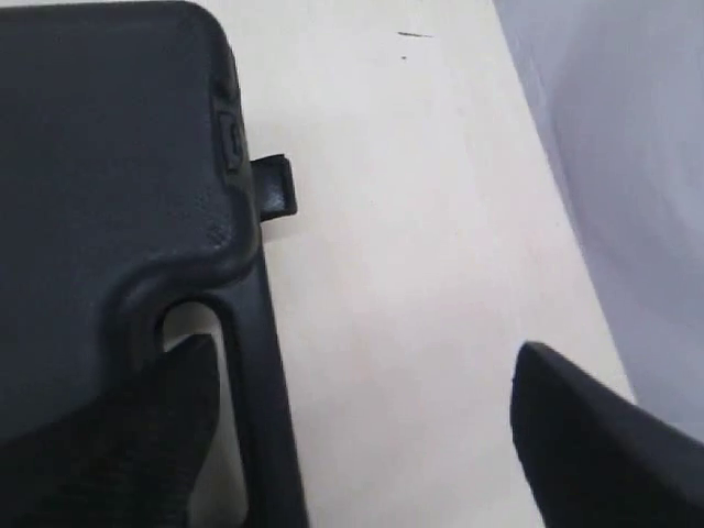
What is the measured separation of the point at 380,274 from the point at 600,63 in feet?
1.971

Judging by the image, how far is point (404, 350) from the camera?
0.282 meters

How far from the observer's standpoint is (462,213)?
0.312 meters

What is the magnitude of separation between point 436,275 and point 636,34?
55.8 centimetres

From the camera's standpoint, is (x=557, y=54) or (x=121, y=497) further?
(x=557, y=54)

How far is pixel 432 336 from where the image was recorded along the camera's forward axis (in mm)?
290

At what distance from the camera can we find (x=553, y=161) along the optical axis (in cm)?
83.0

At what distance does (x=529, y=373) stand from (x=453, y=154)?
0.727 feet

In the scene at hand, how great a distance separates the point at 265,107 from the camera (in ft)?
0.891

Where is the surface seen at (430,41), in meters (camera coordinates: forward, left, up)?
(0.321, -0.047, 0.118)

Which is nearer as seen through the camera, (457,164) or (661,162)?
(457,164)

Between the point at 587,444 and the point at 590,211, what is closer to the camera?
the point at 587,444

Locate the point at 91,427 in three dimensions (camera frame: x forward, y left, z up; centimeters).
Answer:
(7.7, 3.6, -2.6)

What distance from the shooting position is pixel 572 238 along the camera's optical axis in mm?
345

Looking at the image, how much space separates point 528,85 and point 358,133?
24.69 inches

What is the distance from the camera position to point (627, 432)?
0.262 feet

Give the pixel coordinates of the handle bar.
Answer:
(259, 385)

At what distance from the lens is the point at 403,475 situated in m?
0.272
